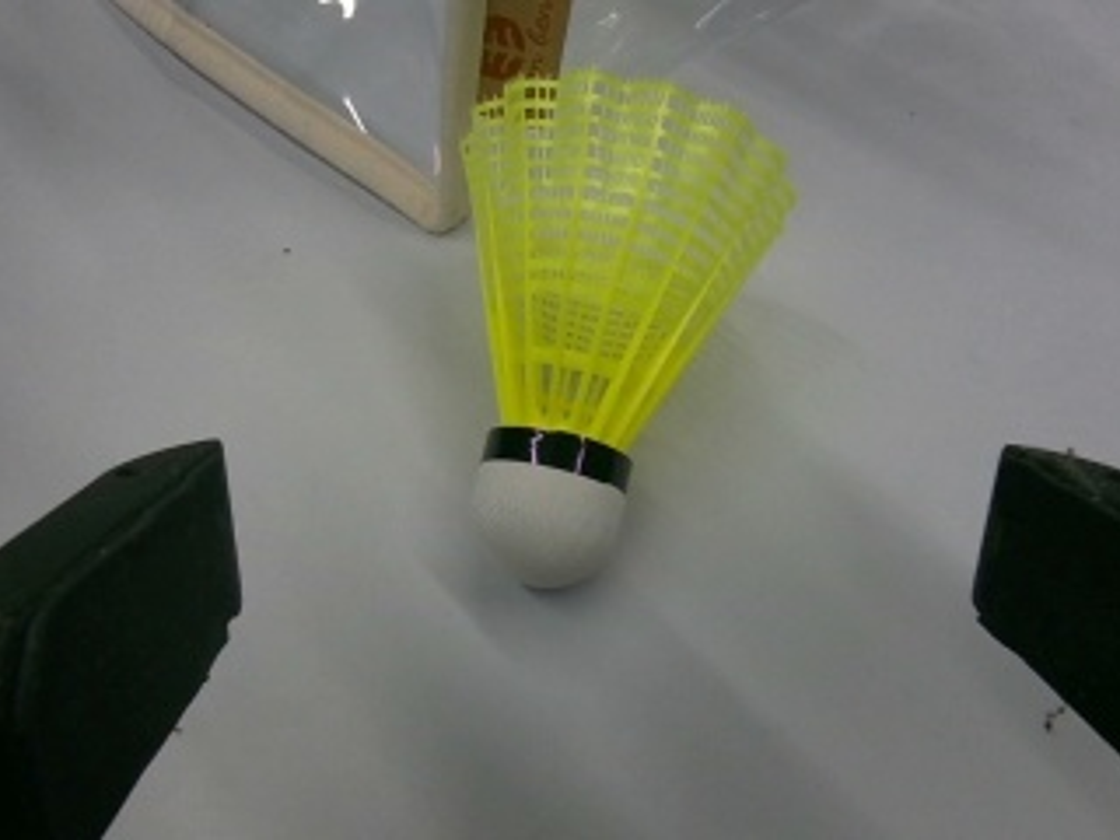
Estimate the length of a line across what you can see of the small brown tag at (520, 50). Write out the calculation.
Physical size ≈ 1.6 cm
Opposite edges: (484, 50), (561, 50)
Size in the image = 561 - 484 = 77 px
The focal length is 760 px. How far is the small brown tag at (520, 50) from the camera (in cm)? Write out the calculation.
Depth = focal length * physical size / size in the image = 760 * 1.6 / 77 = 15.8 cm
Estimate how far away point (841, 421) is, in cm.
15.7
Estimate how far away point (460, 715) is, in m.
0.127
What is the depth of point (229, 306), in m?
0.175
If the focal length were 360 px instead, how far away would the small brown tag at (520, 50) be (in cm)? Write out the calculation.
Depth = focal length * physical size / size in the image = 360 * 1.6 / 77 = 7.5 cm
